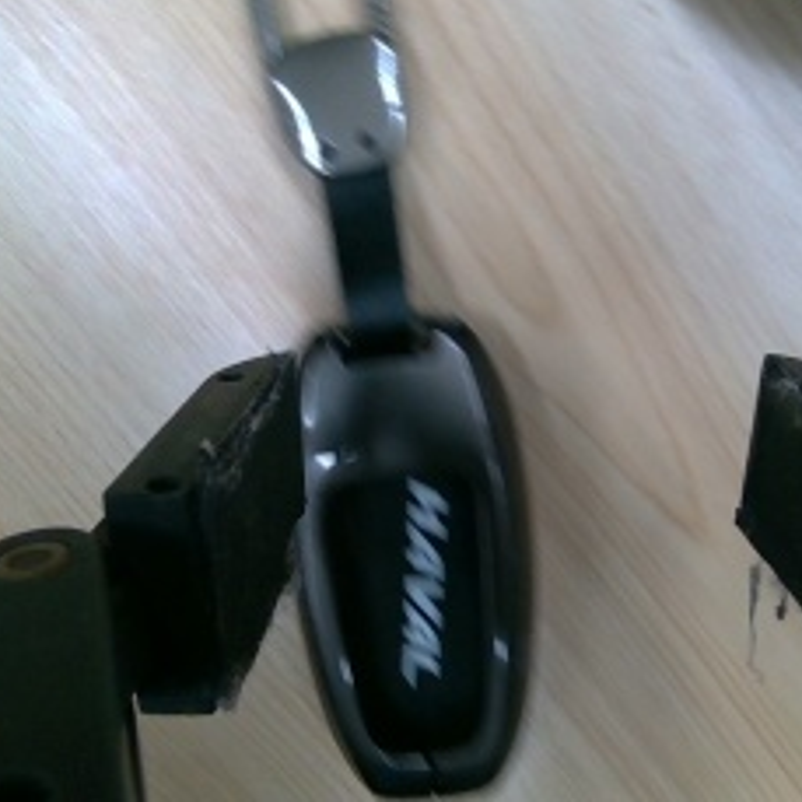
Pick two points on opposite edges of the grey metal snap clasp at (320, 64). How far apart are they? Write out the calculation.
True size ≈ 1.9 cm
Endpoints: (270, 73), (394, 53)
Size in the image = √((394 − 270)² + (73 − 53)²) = 126 px
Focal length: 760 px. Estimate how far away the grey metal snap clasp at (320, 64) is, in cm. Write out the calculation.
Distance = focal length × true size / size in the image = 760 × 1.9 / 126 = 11.5 cm
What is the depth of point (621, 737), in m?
0.150
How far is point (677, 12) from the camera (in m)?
0.123
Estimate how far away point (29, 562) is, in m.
0.066
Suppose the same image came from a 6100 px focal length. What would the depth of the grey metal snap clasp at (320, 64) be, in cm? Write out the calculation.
Distance = focal length × true size / size in the image = 6100 × 1.9 / 126 = 92.0 cm
